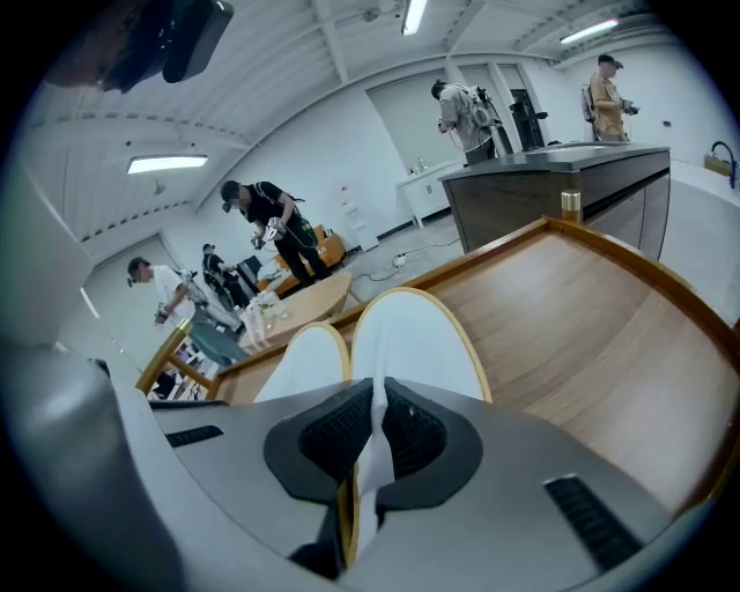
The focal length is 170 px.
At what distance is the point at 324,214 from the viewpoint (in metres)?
2.822

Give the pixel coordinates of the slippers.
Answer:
[419, 345]

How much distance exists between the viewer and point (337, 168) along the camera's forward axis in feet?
7.954

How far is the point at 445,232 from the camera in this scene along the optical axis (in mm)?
2030

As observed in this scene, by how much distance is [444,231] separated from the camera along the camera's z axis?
2067mm

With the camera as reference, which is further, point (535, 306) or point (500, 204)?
point (500, 204)

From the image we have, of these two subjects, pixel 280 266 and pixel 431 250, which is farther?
pixel 280 266

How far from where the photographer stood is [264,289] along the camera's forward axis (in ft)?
9.765

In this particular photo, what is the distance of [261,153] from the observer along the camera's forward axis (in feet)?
7.107

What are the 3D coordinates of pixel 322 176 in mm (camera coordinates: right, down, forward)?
(-920, -1964, 2482)

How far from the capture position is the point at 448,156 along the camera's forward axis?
2.387m

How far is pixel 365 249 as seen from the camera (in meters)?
2.923

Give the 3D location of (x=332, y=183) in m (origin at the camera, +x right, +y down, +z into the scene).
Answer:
(-0.751, -1.856, 2.552)

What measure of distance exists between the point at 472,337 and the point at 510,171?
0.973 ft

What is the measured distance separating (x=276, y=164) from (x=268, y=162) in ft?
0.548

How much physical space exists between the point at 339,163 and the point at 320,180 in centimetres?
41.4

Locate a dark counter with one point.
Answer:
[556,186]

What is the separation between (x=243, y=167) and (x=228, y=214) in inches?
37.71

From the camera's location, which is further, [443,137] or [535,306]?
[443,137]
